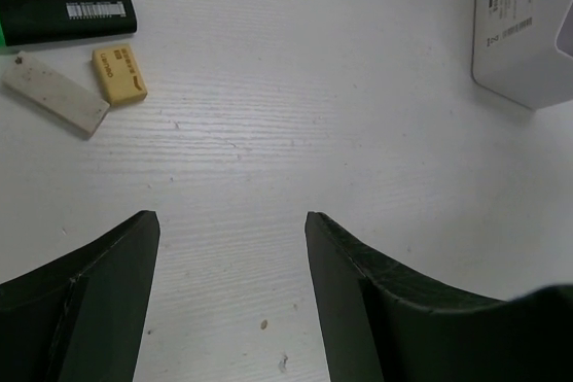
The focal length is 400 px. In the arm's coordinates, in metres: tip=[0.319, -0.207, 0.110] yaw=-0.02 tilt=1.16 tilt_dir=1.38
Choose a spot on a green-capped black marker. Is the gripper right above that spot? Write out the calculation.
Green-capped black marker: pixel (21, 20)
Where the gripper would land: (174, 239)
Gap right in the picture: about -0.092 m
Gap up in the picture: about 0.112 m
Picture right, in the arm's axes = (cos(yaw), sin(yaw)) = (cos(-0.02), sin(-0.02)) = (1.000, -0.020)
Picture up, in the arm's axes = (-sin(yaw), cos(yaw)) = (0.020, 1.000)
Move = gap right * picture right + gap up * picture up = -0.092 * (1.000, -0.020) + 0.112 * (0.020, 1.000) = (-0.090, 0.114) m
Target = tip + move = (0.319, -0.207) + (-0.090, 0.114) = (0.229, -0.093) m
Length of the move = sqrt((-0.090)^2 + 0.114^2) = 0.145 m
Lined up (within 0.02 m)? 0.145 >= 0.02, so no
